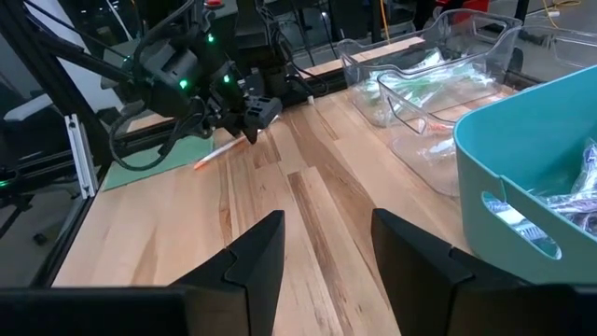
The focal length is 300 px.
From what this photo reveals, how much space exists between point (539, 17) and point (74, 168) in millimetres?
3906

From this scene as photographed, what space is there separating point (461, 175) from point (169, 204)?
0.38 meters

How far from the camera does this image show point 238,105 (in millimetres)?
456

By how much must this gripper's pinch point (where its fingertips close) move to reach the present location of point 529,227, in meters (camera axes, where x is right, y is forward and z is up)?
(0.147, 0.101, -0.024)

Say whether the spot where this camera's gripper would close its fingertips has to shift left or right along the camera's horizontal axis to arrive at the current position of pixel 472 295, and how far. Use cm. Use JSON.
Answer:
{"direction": "right", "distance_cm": 1.9}

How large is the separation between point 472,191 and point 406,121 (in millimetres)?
237

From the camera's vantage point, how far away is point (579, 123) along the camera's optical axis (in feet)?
0.99

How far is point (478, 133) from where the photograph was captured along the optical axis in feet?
0.89

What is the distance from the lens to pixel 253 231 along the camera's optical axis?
0.08m

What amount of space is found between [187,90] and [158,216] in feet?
0.62

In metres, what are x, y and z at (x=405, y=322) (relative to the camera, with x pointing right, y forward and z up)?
(0.027, 0.080, -0.041)

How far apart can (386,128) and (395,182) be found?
0.13 metres

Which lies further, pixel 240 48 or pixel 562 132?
pixel 240 48

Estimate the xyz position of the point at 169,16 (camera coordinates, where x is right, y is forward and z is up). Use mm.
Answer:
(-152, 335, 169)

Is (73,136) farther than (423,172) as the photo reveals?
Yes

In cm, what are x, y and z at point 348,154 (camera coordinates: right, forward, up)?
(6.4, 45.0, 1.9)

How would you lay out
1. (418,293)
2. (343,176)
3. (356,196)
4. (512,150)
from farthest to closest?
(343,176), (356,196), (512,150), (418,293)

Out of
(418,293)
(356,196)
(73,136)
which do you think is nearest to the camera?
(418,293)

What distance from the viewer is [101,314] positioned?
35mm

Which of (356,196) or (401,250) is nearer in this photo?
(401,250)

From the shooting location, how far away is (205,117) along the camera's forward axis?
0.42m

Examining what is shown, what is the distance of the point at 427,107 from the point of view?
0.51 m

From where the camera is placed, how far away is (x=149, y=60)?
32.8 cm

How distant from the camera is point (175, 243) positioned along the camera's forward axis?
37.7cm

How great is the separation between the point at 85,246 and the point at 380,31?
2558 millimetres

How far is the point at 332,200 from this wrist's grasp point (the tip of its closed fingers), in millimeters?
274

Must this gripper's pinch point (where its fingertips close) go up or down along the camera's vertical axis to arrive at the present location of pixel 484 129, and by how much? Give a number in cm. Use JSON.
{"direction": "up", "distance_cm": 5.3}
